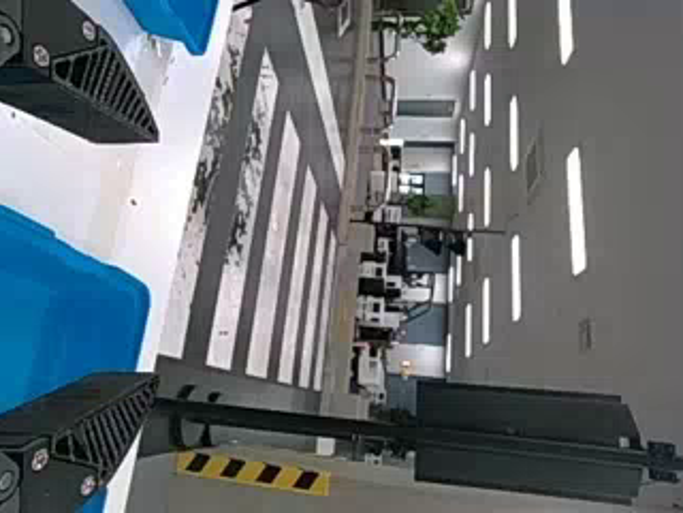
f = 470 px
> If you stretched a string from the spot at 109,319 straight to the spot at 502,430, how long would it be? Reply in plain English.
The distance of the spot at 109,319 from the spot at 502,430 is about 1.45 m.
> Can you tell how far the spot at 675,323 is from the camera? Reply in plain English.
The spot at 675,323 has a depth from the camera of 2.89 m.
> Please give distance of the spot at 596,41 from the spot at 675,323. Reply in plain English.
From the spot at 596,41 to the spot at 675,323 it is 2.84 m.
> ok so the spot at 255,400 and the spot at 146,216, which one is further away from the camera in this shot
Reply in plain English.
In terms of distance to the camera, between the spot at 255,400 and the spot at 146,216 the larger belongs to the spot at 255,400.
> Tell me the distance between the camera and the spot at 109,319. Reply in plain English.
The distance between the lens and the spot at 109,319 is 0.48 m.
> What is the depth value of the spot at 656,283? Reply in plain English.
Seen from the camera, the spot at 656,283 lies at a depth of 3.13 m.
